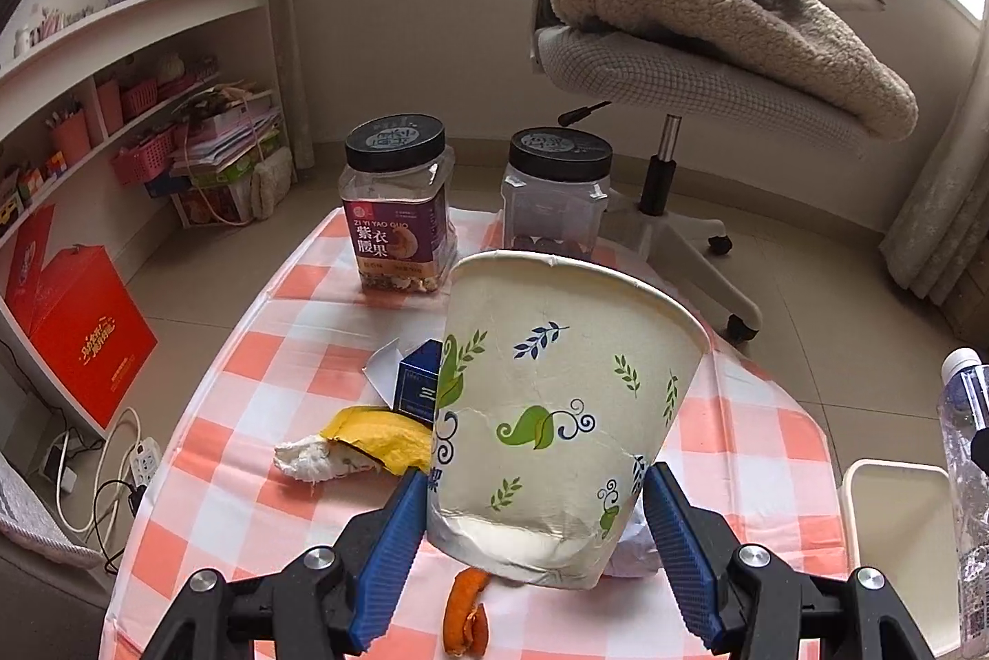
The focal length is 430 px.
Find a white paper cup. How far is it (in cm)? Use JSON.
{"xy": [556, 416], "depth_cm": 10.0}
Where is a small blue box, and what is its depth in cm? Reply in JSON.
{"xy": [418, 382], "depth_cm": 30.0}
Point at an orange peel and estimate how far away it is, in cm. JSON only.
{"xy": [466, 612], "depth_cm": 23.2}
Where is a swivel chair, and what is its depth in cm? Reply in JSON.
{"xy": [683, 85], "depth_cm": 34.5}
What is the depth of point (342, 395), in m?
0.346
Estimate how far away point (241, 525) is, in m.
0.259
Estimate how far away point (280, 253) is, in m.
0.892
